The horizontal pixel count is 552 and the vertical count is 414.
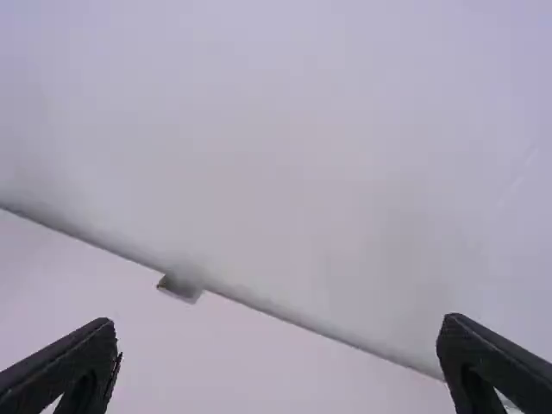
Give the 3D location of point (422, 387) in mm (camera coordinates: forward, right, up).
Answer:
(459, 199, -242)

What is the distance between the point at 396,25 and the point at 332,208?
0.195m

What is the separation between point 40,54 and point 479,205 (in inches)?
21.16

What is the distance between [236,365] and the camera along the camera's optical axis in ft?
1.427

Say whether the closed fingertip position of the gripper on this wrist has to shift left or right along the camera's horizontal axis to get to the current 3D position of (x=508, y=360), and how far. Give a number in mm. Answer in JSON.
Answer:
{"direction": "right", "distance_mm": 46}

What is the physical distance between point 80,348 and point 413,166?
1.092 ft

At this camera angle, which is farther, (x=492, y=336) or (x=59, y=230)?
(x=59, y=230)

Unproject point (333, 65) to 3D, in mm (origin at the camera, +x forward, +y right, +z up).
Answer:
(318, 53, 138)

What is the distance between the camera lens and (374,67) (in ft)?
1.010

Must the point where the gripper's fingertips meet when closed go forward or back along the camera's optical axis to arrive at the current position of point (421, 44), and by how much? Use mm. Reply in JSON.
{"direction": "forward", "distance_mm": 193}

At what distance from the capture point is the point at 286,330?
48.8cm

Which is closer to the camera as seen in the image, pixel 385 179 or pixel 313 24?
pixel 313 24

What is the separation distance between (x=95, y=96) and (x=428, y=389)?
583 mm

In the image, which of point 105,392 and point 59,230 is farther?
point 59,230

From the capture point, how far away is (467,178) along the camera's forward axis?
0.334 metres

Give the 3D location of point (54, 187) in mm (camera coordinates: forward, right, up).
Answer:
(534, -354, 37)

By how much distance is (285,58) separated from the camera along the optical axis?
1.074ft

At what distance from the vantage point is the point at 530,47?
10.50 inches

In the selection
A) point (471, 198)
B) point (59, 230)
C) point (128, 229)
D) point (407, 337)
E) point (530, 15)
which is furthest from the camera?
point (59, 230)

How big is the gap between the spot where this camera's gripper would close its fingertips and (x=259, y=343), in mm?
399

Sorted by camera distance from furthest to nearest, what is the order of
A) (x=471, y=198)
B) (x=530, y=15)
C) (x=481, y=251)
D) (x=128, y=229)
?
1. (x=128, y=229)
2. (x=481, y=251)
3. (x=471, y=198)
4. (x=530, y=15)

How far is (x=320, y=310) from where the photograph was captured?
49.4cm

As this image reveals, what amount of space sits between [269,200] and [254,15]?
0.201m

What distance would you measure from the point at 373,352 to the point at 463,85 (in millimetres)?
386

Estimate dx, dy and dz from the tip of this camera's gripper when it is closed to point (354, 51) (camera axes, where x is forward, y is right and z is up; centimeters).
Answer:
(21.1, 6.9, 18.0)

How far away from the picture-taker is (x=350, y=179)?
0.373 m

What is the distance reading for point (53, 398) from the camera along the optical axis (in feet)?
0.228
